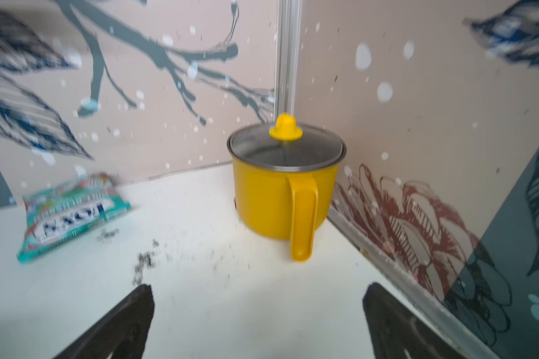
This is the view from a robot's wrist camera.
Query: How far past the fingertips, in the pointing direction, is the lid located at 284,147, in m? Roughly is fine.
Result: 0.21 meters.
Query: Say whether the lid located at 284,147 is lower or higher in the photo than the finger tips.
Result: Higher.
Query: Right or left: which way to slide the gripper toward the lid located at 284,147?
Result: Right.
